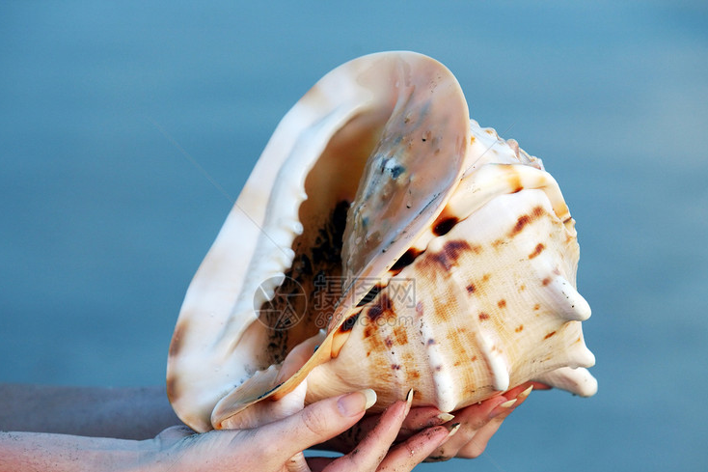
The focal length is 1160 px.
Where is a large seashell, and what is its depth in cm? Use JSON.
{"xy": [382, 261], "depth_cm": 58.7}
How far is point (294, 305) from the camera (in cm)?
73.1
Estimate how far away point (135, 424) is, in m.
0.789
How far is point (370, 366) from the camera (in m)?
0.610
